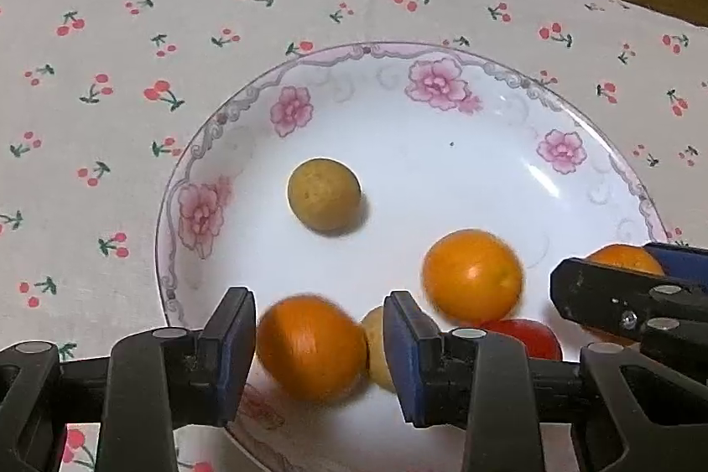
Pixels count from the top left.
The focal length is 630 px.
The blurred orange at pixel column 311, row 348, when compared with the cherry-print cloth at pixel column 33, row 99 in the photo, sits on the right.
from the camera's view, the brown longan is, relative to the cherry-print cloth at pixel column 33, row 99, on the right.
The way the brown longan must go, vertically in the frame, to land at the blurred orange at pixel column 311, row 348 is down.
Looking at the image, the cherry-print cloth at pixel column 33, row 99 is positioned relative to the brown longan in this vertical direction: up.
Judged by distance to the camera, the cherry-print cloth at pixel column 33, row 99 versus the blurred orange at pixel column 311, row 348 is farther.
